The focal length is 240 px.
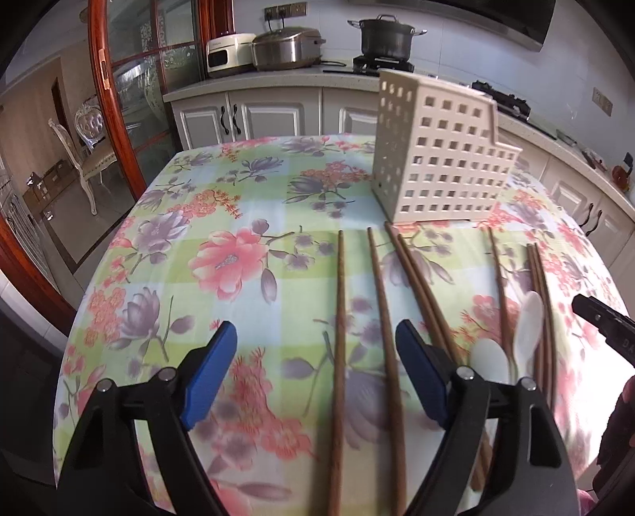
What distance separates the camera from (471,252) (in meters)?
0.221

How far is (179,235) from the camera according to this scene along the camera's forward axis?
0.793 ft

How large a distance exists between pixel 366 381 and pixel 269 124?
2.906 feet

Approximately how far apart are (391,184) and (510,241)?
0.576ft

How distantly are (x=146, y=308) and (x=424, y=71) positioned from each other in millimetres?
1330

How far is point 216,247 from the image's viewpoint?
22.8cm

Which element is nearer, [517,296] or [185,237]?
[517,296]

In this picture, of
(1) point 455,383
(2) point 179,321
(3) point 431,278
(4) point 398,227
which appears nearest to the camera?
(1) point 455,383

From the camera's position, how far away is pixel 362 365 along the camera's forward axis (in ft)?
0.505

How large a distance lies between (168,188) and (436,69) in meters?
1.225

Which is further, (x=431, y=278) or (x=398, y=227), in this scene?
(x=398, y=227)

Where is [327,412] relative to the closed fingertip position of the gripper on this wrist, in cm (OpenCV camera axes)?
(0.7, 6.0, 0.3)

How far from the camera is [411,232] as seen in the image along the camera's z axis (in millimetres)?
240

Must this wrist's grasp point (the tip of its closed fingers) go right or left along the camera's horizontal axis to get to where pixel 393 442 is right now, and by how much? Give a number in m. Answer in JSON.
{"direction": "right", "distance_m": 0.048}

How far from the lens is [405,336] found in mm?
102

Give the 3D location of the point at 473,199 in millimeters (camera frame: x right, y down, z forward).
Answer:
(173, -68, 223)

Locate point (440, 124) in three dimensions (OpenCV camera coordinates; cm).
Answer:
(10.3, -11.3, 16.1)

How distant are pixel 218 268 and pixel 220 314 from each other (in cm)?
4.9

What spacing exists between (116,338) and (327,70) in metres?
0.867

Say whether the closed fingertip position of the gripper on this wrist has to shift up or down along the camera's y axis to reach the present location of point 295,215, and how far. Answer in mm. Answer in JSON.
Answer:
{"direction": "up", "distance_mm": 84}

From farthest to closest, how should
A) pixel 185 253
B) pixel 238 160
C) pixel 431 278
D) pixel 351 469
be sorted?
1. pixel 238 160
2. pixel 185 253
3. pixel 431 278
4. pixel 351 469

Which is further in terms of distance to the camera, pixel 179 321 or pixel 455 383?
pixel 179 321

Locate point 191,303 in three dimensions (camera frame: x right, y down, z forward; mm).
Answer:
(-105, 36, 185)

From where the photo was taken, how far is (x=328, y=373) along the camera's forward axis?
0.151m

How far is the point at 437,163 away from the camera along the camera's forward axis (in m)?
0.189

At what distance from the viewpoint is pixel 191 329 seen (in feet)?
0.558

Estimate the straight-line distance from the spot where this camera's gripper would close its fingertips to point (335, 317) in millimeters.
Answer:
51
